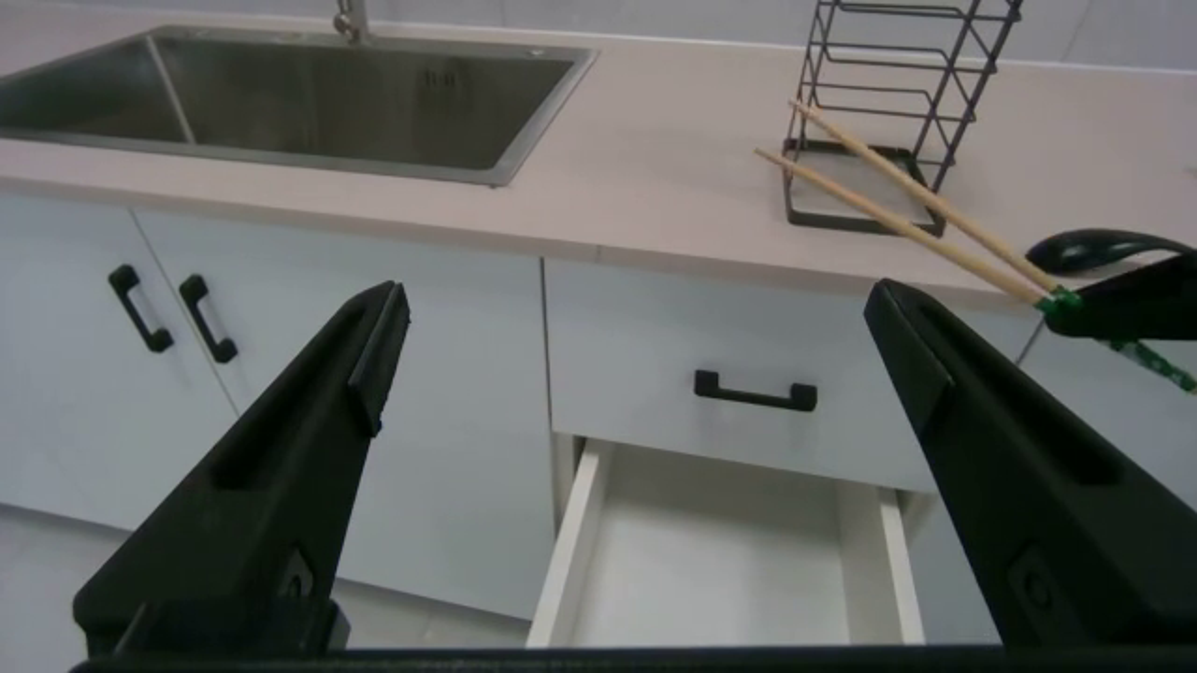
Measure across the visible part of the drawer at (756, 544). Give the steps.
Actual span: about 32.9 cm
Opposite edges: (558, 544), (904, 544)
Apparent span = 904 - 558 = 346 px
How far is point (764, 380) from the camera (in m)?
0.531
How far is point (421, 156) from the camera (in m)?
0.922
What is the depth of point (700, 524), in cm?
74.2
